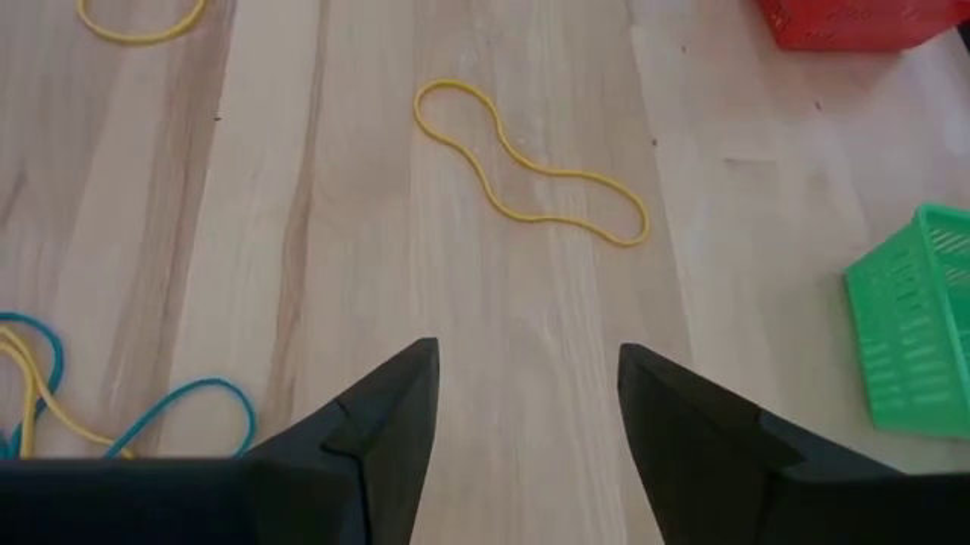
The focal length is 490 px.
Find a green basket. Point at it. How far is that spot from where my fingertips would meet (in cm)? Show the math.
Where the fingertips would meet: pixel (535, 359), depth ≈ 10.9 cm
Green basket: pixel (907, 280), depth ≈ 23.6 cm
Ahead = object depth - fingertip depth = 23.6 - 10.9 = 12.7 cm
Right of the fingertips ≈ 19.3 cm
Down from the fingertips ≈ -1.6 cm
Distance = sqrt(ahead^2 + right^2 + down^2) = sqrt(12.7^2 + 19.3^2 + (-1.6)^2) = 23.2 cm
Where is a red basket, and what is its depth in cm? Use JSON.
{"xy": [823, 24], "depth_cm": 32.1}
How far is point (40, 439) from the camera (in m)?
0.177
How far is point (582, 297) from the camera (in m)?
0.244
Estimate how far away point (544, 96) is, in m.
0.285
